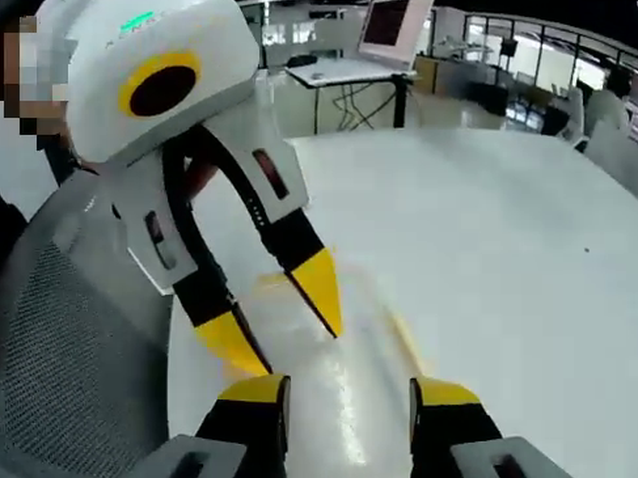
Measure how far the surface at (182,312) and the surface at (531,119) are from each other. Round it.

481 cm.

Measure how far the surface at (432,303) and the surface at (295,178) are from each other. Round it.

20 cm.

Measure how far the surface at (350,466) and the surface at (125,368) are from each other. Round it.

23 cm.

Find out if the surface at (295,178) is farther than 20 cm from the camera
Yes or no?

No.

